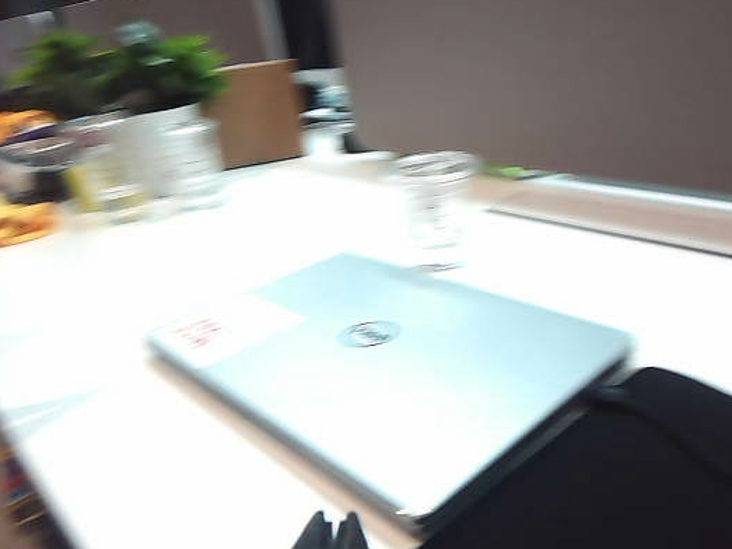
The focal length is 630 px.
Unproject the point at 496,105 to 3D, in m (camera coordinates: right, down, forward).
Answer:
(0.180, -0.233, 0.877)

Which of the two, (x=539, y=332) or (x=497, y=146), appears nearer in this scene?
(x=539, y=332)

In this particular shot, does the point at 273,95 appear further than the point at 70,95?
Yes

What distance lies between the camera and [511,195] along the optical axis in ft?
2.733

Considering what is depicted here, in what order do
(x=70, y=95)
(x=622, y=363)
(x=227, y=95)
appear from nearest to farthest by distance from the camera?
(x=622, y=363) < (x=70, y=95) < (x=227, y=95)

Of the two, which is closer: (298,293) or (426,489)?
(426,489)

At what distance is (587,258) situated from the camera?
61.5cm

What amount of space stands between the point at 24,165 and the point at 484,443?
980mm

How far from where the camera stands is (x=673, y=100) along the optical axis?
68.1cm

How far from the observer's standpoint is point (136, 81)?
100.2 cm

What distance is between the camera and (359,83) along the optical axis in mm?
1090

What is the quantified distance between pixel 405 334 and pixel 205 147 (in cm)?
59.0

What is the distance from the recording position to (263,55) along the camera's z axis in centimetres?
130.4

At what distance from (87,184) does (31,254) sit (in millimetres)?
159

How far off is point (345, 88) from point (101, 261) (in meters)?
0.537

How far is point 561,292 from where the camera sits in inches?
21.92

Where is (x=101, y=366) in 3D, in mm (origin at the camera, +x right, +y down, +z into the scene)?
(-218, 76, 537)

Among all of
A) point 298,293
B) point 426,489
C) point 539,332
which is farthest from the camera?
point 298,293

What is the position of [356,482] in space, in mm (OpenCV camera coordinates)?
(-5, 112, 341)

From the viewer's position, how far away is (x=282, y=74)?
1157 millimetres

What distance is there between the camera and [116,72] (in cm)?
98.8

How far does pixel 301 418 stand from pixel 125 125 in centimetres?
65.6

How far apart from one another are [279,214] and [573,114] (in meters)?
0.404
